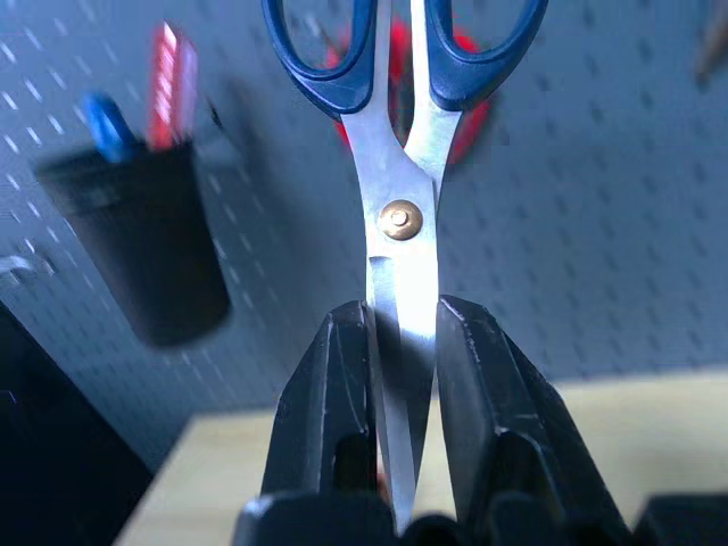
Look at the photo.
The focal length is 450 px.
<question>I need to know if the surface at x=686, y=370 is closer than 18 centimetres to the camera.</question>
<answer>No.</answer>
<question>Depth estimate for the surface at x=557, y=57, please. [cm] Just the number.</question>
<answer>22.6</answer>
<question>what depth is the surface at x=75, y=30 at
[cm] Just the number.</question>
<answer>26.2</answer>
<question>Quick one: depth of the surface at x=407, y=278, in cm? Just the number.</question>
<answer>10.3</answer>
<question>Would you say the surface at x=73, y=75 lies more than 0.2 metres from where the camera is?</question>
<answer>Yes.</answer>
